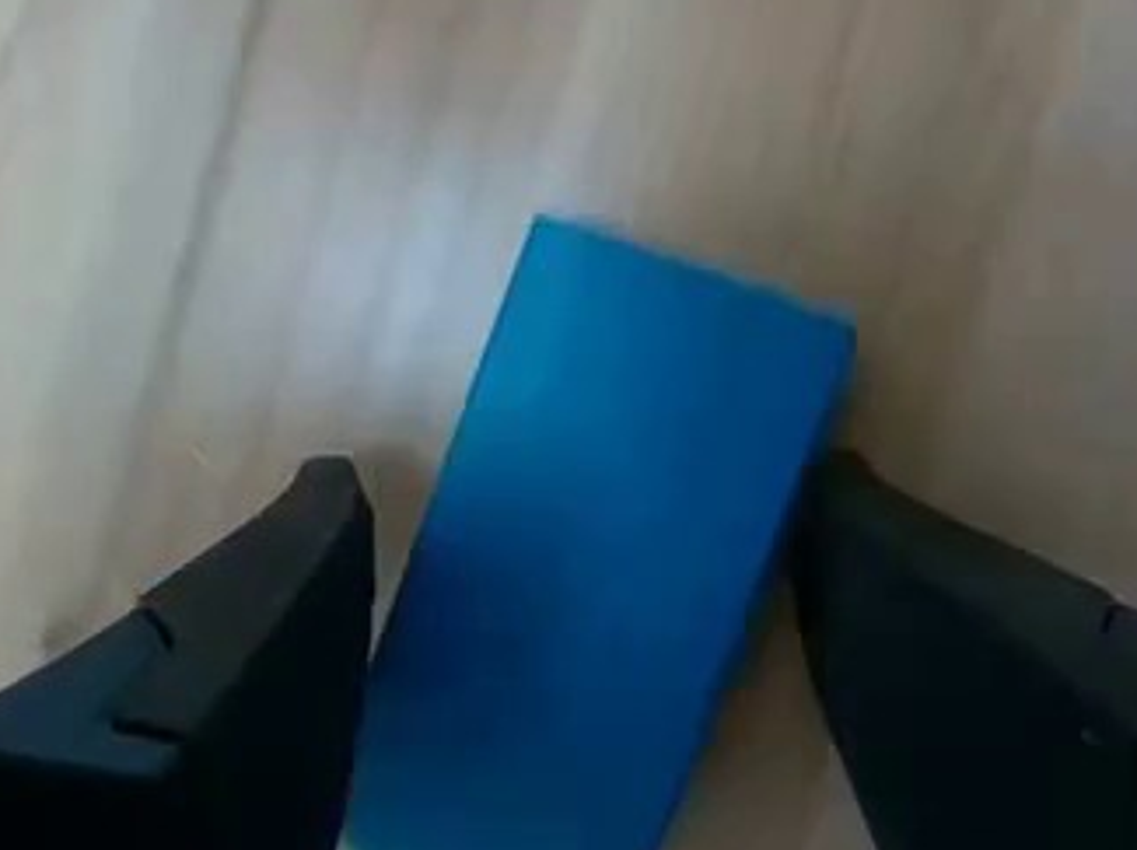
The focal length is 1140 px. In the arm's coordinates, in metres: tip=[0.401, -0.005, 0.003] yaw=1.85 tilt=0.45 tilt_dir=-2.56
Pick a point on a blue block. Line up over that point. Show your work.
Blue block: at (610, 554)
Going straight down, the gripper lands at: (580, 520)
Offset right in the image ≈ 0.004 m
Offset up in the image ≈ -0.001 m
Image right, in the arm's axes = (cos(yaw), sin(yaw)) = (cos(1.85), sin(1.85)) = (-0.276, 0.961)
Image up, in the arm's axes = (-sin(yaw), cos(yaw)) = (-0.961, -0.276)
Move = offset right · image right + offset up · image up = 0.004 · (-0.276, 0.961) + (-0.001) · (-0.961, -0.276) = (0.000, 0.004) m
Target = tip + move = (0.401, -0.005) + (0.000, 0.004) = (0.401, -0.001) m
Length of the move = √(0.000² + 0.004²) = 0.004 m
Already lined up (within 0.02 m)? 0.004 < 0.02, so yes
